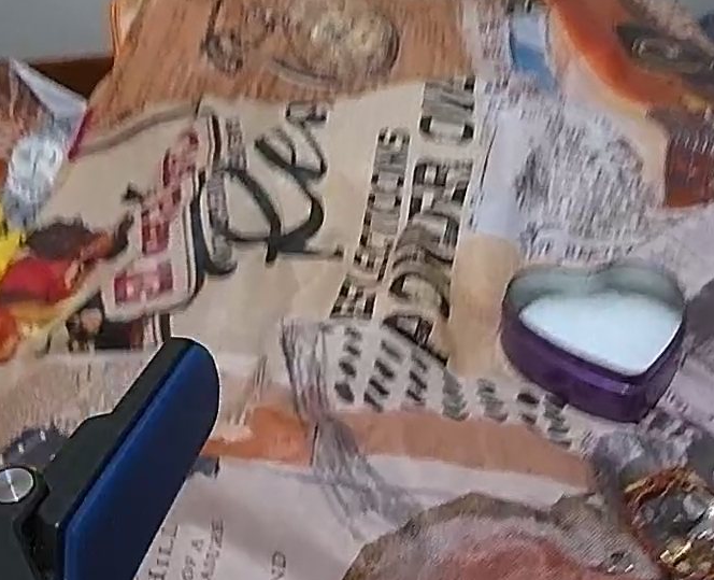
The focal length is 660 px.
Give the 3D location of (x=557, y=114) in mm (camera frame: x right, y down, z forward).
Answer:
(156, -136, 485)

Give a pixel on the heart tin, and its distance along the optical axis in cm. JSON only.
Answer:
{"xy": [593, 337], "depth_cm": 32.9}

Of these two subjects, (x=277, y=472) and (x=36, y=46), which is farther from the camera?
(x=36, y=46)

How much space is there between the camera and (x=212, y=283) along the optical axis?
0.377 meters

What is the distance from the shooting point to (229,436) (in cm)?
25.3

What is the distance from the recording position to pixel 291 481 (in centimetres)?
24.3

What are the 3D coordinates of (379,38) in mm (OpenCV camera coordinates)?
(19, -268, 672)

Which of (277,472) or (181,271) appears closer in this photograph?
(277,472)

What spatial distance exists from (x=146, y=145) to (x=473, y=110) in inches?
11.74

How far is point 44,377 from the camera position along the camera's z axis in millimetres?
346

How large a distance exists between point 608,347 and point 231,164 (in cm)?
27.3

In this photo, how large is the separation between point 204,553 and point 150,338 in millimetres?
148

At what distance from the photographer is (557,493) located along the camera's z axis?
24.5 cm

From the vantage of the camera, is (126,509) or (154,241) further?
(154,241)

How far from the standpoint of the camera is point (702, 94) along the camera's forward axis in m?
0.660

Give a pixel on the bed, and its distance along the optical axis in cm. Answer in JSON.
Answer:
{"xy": [385, 218], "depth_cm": 42.8}

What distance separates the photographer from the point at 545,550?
0.730ft

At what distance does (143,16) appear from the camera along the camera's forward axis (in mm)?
678

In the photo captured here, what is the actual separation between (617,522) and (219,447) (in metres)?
0.157
